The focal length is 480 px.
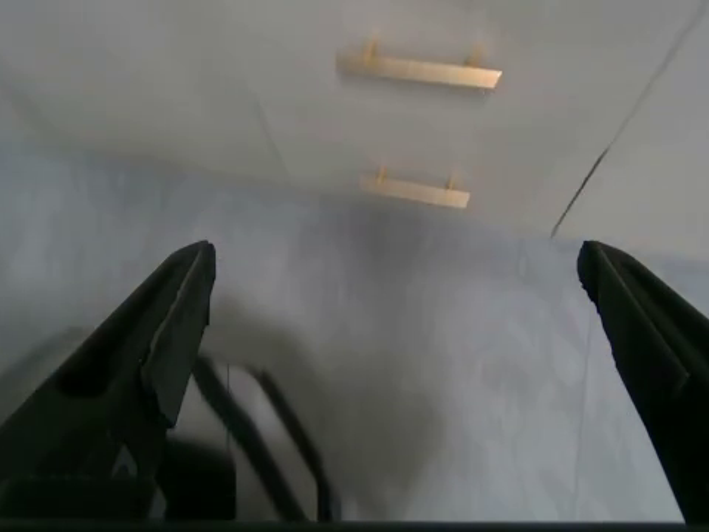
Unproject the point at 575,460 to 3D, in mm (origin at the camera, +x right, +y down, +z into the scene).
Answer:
(315, 277, 680)

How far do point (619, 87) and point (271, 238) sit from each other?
58.7 cm

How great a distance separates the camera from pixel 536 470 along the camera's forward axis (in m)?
0.685

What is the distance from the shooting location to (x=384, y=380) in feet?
2.477

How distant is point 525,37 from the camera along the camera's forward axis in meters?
0.366

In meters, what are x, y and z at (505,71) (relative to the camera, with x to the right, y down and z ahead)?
(0.128, -0.164, 0.403)

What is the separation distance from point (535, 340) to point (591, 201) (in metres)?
0.262

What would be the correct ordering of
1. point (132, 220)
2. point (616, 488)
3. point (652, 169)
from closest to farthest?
point (652, 169), point (616, 488), point (132, 220)

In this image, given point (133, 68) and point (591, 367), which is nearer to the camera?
point (133, 68)

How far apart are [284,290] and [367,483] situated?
1.075 feet

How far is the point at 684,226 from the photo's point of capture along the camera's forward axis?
556 millimetres

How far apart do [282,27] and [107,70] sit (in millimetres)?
248

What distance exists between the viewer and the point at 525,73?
39.9 cm

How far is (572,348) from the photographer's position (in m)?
0.723

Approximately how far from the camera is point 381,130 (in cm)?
51.7

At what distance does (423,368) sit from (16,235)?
0.802 metres

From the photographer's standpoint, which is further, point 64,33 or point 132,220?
point 132,220

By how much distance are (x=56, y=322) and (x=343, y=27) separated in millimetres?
749

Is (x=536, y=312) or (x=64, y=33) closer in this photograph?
(x=64, y=33)

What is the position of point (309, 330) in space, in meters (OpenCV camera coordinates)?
(-0.073, 0.105, 0.792)

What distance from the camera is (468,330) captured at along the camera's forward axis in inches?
29.73

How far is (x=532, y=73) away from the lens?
396 millimetres

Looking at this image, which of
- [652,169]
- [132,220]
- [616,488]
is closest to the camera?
[652,169]
